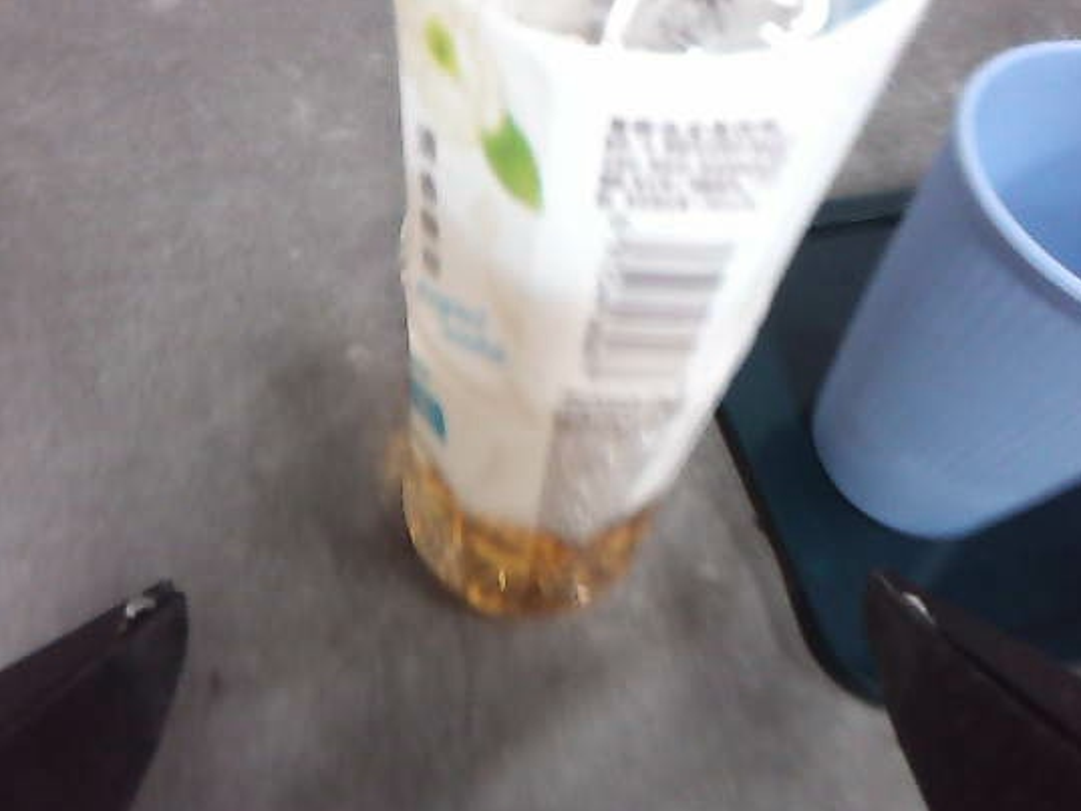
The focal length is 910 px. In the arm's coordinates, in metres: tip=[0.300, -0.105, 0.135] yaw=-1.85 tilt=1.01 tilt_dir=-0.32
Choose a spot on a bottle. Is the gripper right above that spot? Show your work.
Bottle: pixel (616, 262)
Spot straight below the gripper: (500, 802)
Offset right in the image ~ 0.008 m
Offset up in the image ~ 0.033 m
Image right, in the arm's axes = (cos(yaw), sin(yaw)) = (cos(-1.85), sin(-1.85)) = (-0.276, -0.961)
Image up, in the arm's axes = (-sin(yaw), cos(yaw)) = (0.961, -0.276)
Move = offset right * image right + offset up * image up = 0.008 * (-0.276, -0.961) + 0.033 * (0.961, -0.276) = (0.030, -0.017) m
New position = tip + move = (0.300, -0.105) + (0.030, -0.017) = (0.330, -0.122) m
Distance to move = sqrt(0.030**2 + (-0.017)**2) = 0.034 m
Lined up (within 0.02 m)? 0.034 >= 0.02, so no
